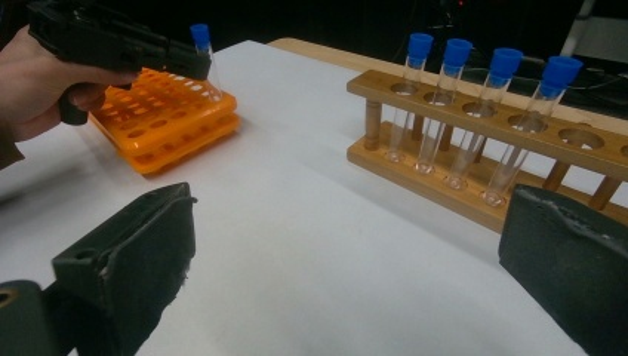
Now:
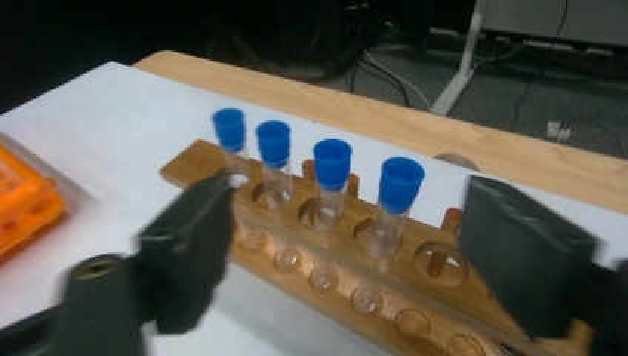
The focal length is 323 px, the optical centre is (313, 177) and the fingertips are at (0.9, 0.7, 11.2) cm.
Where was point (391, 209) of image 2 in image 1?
[550, 91]
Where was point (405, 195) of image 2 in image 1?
[566, 77]
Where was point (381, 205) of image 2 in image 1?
[540, 90]
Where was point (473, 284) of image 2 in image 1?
[608, 148]
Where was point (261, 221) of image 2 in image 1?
[429, 113]
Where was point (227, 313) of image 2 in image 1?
[373, 201]
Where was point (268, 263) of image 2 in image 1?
[408, 169]
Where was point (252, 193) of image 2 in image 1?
[422, 97]
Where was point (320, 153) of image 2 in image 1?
[498, 54]
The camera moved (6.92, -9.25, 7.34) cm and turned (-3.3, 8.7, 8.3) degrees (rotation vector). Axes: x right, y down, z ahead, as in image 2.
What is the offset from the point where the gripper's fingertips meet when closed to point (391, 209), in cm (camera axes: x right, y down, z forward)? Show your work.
In image 1: (550, 91)
Lens distortion: small
Without the rotation = (550, 91) rotated by (3.3, -8.7, -8.3) degrees = (471, 52)
Parallax in y = 52 − 209 = -157 px
Pixels from centre = 52 − 177 = -125 px
Depth = (focal length × move down − pixels from centre × move ahead) ÷ parallax = (323 × (-9.25) − (-125) × 7.34) ÷ (-157) = (-2987.75 − (-917.5)) ÷ (-157) = -2070.25 ÷ (-157) = 13.2 cm
Right of the camera = (x − centre x) × depth ÷ focal length = (391 − 313) × 13.2 ÷ 323 = 3.2 cm
Down from the camera = (y − centre y) × depth ÷ focal length = (209 − 177) × 13.2 ÷ 323 = 1.3 cm
From the fingertips = (right, down, depth) − fingertips = (3.2, 1.3, 13.2) − (0.9, 0.7, 11.2) = (2.3, 0.6, 2.0) cm
Would closing now pinch that exact spot? no
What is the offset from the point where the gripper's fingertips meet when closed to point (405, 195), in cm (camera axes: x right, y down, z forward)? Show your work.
In image 1: (566, 77)
Lens distortion: small
Without the rotation = (566, 77) rotated by (3.3, -8.7, -8.3) degrees = (483, 37)
Parallax in y = 37 − 195 = -158 px
Pixels from centre = 37 − 177 = -140 px
Depth = (focal length × move down − pixels from centre × move ahead) ÷ parallax = (323 × (-9.25) − (-140) × 7.34) ÷ (-158) = (-2987.75 − (-1027.6)) ÷ (-158) = -1960.15 ÷ (-158) = 12.4 cm
Right of the camera = (x − centre x) × depth ÷ focal length = (405 − 313) × 12.4 ÷ 323 = 3.5 cm
Down from the camera = (y − centre y) × depth ÷ focal length = (195 − 177) × 12.4 ÷ 323 = 0.7 cm
From the fingertips = (right, down, depth) − fingertips = (3.5, 0.7, 12.4) − (0.9, 0.7, 11.2) = (2.6, 0.0, 1.2) cm
Would closing now pinch that exact spot? maybe
